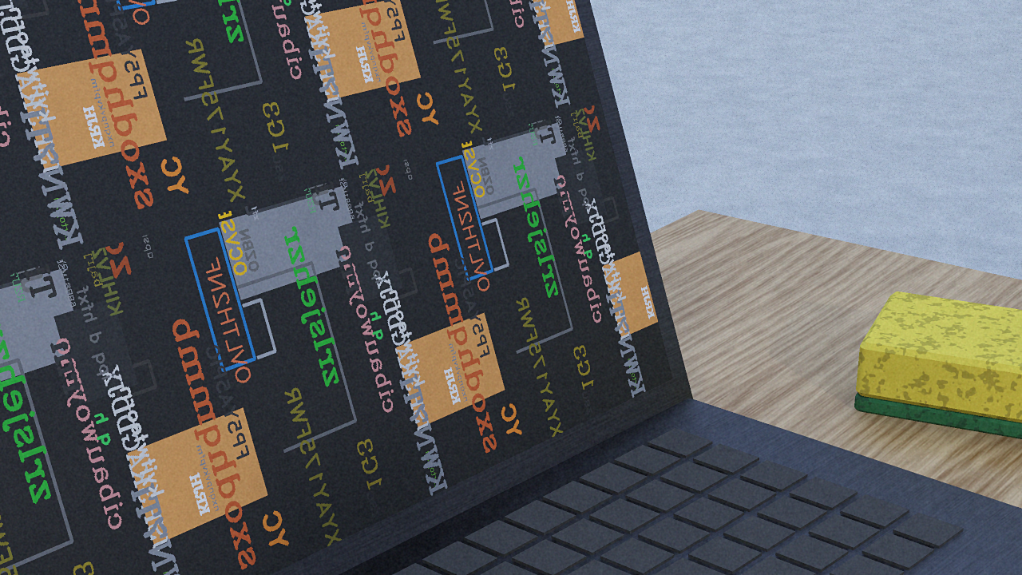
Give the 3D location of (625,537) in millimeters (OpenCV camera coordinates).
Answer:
(35, 77, 579)

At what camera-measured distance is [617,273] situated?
662 millimetres

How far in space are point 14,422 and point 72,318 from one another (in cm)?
3.3

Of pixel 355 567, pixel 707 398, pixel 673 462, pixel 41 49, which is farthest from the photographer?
pixel 707 398

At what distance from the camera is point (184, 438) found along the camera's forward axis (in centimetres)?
51.9

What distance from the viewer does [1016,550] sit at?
0.578 metres

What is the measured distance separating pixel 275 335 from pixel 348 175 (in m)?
0.059

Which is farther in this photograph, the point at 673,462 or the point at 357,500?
the point at 673,462

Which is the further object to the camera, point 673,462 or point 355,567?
point 673,462

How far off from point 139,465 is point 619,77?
133.41 inches

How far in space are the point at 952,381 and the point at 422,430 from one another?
0.706ft

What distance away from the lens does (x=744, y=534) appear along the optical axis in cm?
58.1

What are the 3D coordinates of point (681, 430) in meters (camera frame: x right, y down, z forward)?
(0.059, 0.050, 0.653)

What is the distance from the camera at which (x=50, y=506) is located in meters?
0.486

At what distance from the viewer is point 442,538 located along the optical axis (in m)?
0.576

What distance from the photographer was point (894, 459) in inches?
26.21

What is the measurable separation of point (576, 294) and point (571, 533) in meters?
0.099

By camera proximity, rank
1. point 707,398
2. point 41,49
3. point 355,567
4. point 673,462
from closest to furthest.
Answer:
point 41,49 → point 355,567 → point 673,462 → point 707,398

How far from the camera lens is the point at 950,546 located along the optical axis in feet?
1.900

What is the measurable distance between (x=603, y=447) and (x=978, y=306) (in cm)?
18.5

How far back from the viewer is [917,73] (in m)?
3.948

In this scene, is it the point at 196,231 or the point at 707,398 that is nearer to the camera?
the point at 196,231

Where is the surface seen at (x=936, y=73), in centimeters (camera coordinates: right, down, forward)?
(89.6, -45.2, 395.2)
